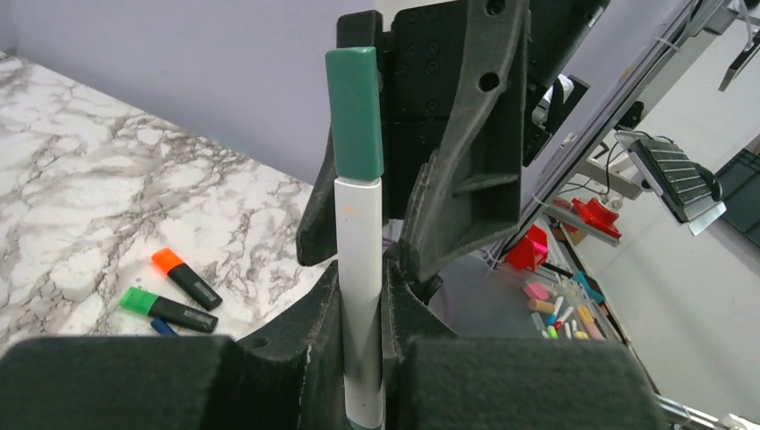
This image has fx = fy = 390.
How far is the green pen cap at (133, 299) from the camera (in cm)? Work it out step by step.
Physical span ≈ 3.3 cm
Opposite edges: (123, 295), (151, 306)
Span in pixels = sqrt((151 - 123)^2 + (306 - 295)^2) = 30 px
Depth = focal length * physical span / span in pixels = 390 * 3.3 / 30 = 42.9 cm
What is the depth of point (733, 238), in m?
2.147
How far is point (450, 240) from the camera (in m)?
0.142
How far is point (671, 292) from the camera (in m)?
2.366
